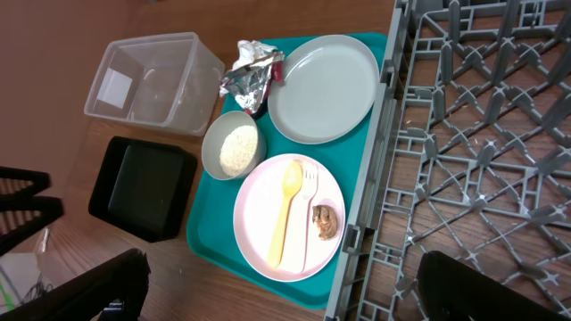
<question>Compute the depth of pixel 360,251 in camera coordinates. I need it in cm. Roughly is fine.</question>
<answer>34 cm</answer>
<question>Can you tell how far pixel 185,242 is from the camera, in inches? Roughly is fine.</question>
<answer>21 in</answer>
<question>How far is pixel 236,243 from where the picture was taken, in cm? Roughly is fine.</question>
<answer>48 cm</answer>
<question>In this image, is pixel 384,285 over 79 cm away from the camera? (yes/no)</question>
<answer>no</answer>
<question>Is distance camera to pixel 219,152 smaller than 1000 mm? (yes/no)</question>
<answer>yes</answer>
